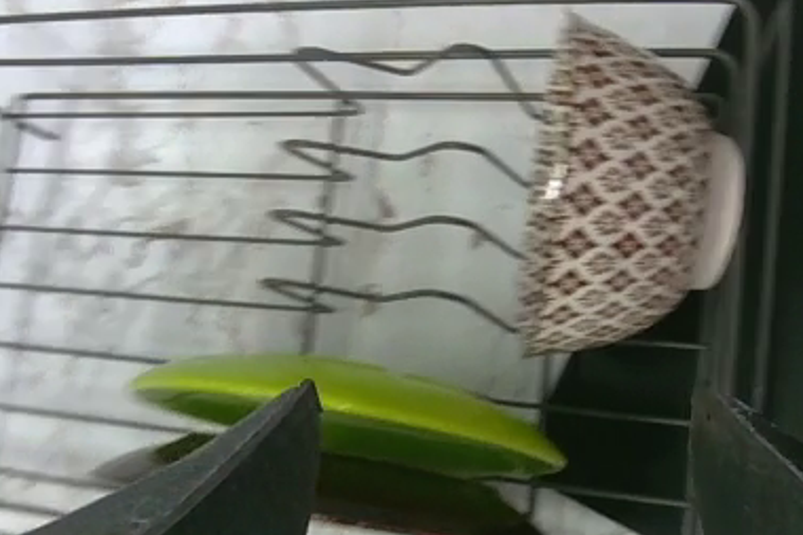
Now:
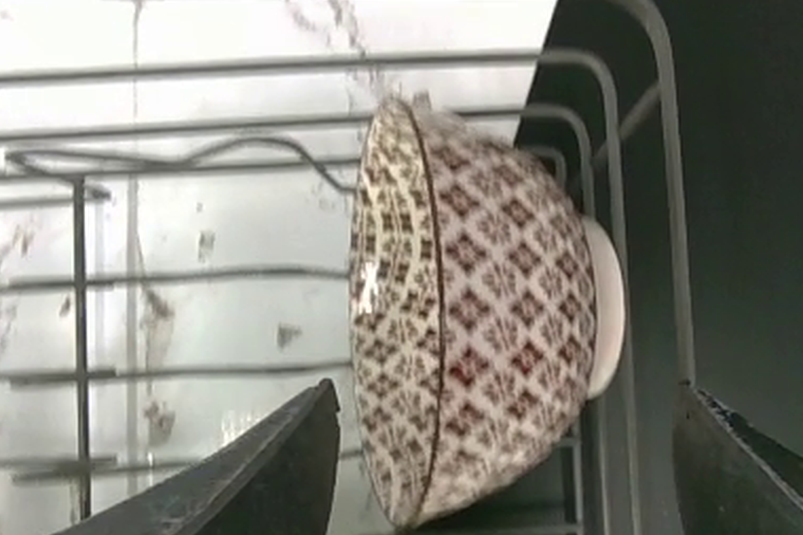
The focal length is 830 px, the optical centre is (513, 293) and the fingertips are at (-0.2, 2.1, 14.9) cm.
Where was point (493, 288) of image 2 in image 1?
[606, 185]
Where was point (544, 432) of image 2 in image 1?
[637, 305]
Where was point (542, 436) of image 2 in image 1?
[635, 308]
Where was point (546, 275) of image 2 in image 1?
[657, 181]
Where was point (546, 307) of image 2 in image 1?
[652, 207]
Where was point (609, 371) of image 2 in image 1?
[716, 269]
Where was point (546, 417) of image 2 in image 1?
[640, 294]
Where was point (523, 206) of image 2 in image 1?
[649, 122]
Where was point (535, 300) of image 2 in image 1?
[643, 199]
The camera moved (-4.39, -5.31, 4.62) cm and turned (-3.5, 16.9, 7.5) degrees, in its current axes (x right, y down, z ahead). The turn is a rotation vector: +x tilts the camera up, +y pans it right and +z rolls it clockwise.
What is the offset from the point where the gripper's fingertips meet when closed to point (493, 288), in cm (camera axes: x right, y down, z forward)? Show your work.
Match in image 1: (606, 185)
Lens distortion: small
With the camera's turn undone = (606, 185) rotated by (3.5, -16.9, -7.5) degrees = (341, 136)
Parallax in x = 341 − 493 = -152 px
Pixels from centre = 341 − 513 = -172 px
Depth = (focal length × move right − pixels from centre × move ahead) / parallax = (830 × (-4.39) − (-172) × 4.62) / (-152) = (-3643.7 − (-794.64)) / (-152) = -2849.06 / (-152) = 18.7 cm
Right of the camera = (x − centre x) × depth / focal length = (493 − 513) × 18.7 / 830 = -0.5 cm
Down from the camera = (y − centre y) × depth / focal length = (288 − 293) × 18.7 / 830 = -0.1 cm
From the fingertips = (right, down, depth) − fingertips = (-0.5, -0.1, 18.7) − (-0.2, 2.1, 14.9) = (-0.3, -2.2, 3.8) cm
Is that point where the fingertips would close? no
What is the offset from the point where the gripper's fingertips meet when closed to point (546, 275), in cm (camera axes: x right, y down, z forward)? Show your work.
Match in image 1: (657, 181)
Lens distortion: small
With the camera's turn undone = (657, 181) rotated by (3.5, -16.9, -7.5) degrees = (392, 127)
Parallax in x = 392 − 546 = -154 px
Pixels from centre = 392 − 513 = -121 px
Depth = (focal length × move right − pixels from centre × move ahead) / parallax = (830 × (-4.39) − (-121) × 4.62) / (-154) = (-3643.7 − (-559.02)) / (-154) = -3084.68 / (-154) = 20.0 cm
Right of the camera = (x − centre x) × depth / focal length = (546 − 513) × 20.0 / 830 = 0.8 cm
Down from the camera = (y − centre y) × depth / focal length = (275 − 293) × 20.0 / 830 = -0.4 cm
From the fingertips = (right, down, depth) − fingertips = (0.8, -0.4, 20.0) − (-0.2, 2.1, 14.9) = (1.0, -2.5, 5.1) cm
Is that point where the fingertips would close? no
